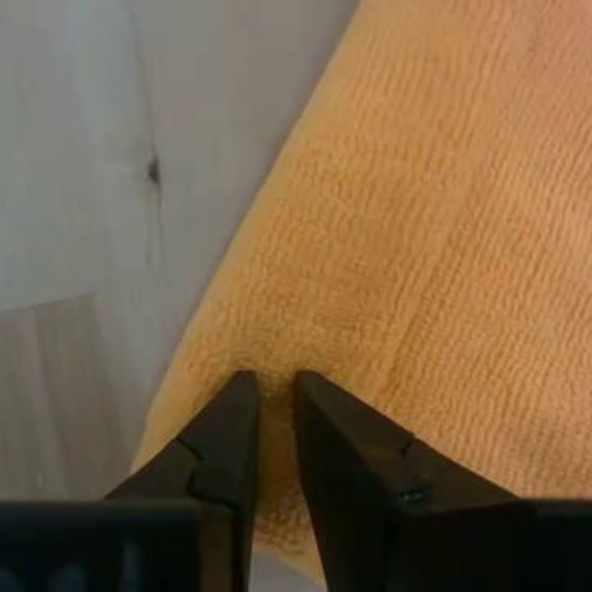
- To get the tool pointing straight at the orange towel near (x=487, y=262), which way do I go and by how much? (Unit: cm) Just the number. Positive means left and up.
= -4.9, 2.1
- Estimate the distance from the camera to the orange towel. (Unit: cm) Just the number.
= 11.9
